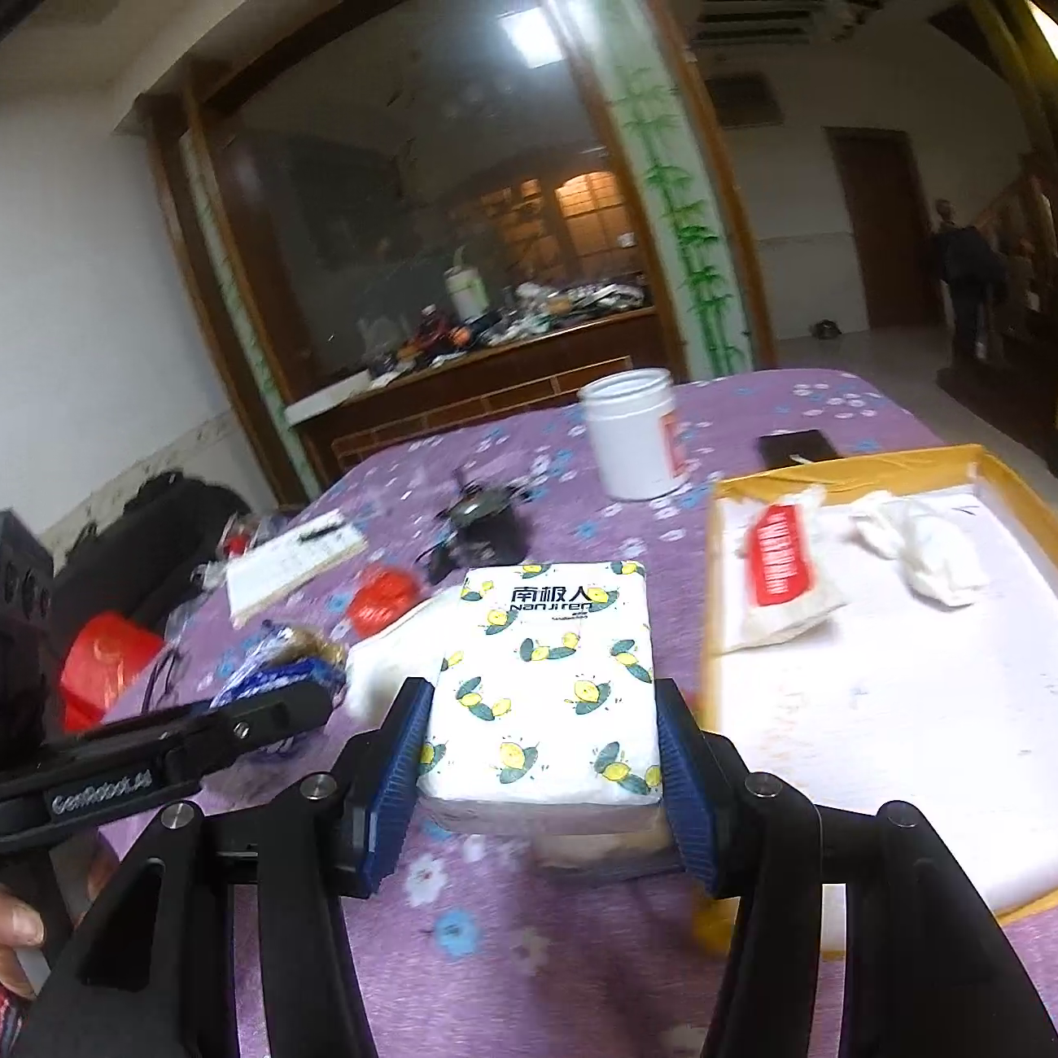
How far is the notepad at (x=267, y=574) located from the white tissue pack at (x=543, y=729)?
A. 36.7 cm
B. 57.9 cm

B

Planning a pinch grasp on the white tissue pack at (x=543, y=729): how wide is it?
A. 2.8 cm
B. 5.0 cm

B

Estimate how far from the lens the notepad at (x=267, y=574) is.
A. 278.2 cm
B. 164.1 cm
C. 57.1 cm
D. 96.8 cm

C

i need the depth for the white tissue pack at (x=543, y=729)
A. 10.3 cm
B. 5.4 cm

A

